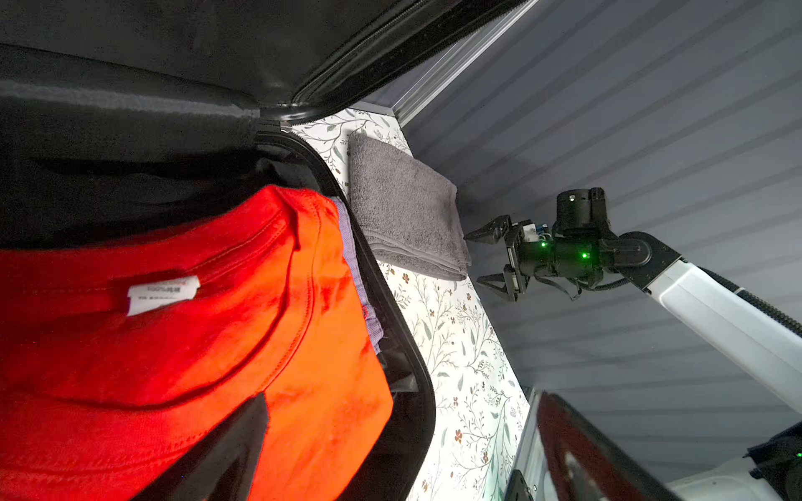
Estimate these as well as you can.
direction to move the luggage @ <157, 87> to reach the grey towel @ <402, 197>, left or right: right
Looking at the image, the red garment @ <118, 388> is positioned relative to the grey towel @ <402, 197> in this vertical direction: down.
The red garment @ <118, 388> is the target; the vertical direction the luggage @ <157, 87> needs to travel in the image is down.
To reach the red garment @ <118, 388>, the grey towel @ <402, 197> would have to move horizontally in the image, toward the left.
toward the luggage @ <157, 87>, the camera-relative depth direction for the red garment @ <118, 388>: farther
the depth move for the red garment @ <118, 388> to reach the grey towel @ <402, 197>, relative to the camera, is farther
